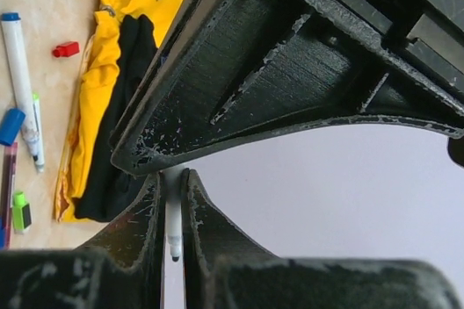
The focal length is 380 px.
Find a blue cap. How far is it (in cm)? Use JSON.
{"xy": [9, 128], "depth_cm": 32.2}
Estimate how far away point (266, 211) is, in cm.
62.1
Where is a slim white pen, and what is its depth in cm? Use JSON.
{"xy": [9, 18], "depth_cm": 30.8}
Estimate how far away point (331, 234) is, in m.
0.595
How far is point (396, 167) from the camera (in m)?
0.597
